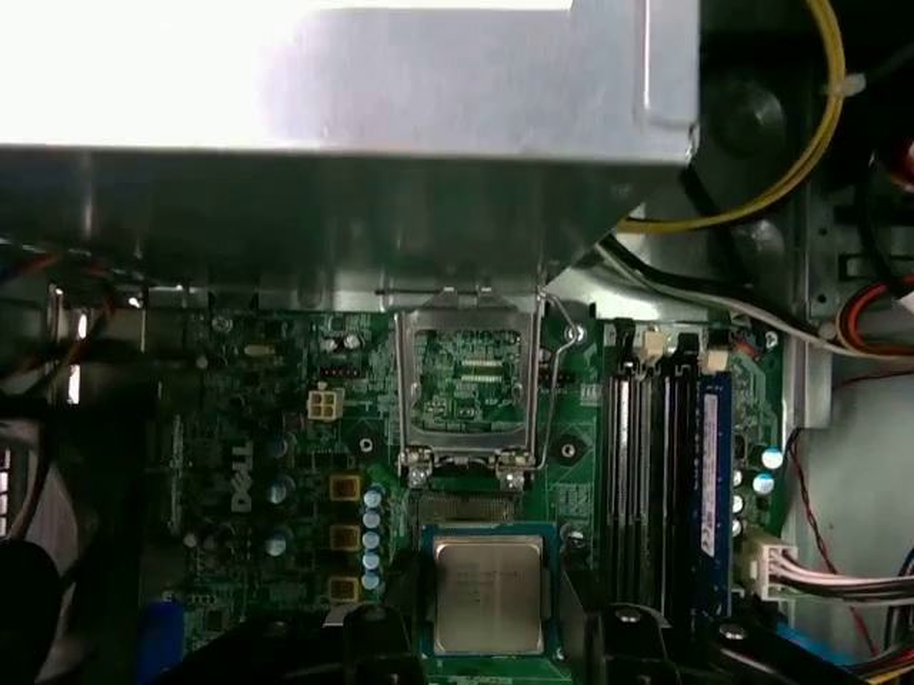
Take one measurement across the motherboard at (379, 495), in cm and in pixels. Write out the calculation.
Actual span ≈ 23.0 cm
Edge pixels: (156, 494), (771, 499)
Apparent span = √((771 − 156)² + (499 − 494)²) = 615 px
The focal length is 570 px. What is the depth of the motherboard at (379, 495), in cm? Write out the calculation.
Distance from the camera = focal length × actual span ÷ apparent span = 570 × 23.0 ÷ 615 = 21.3 cm
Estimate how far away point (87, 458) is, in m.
0.147
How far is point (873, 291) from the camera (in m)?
0.178
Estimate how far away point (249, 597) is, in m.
0.210
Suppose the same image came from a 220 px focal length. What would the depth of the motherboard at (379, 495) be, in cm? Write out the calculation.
Distance from the camera = focal length × actual span ÷ apparent span = 220 × 23.0 ÷ 615 = 8.2 cm
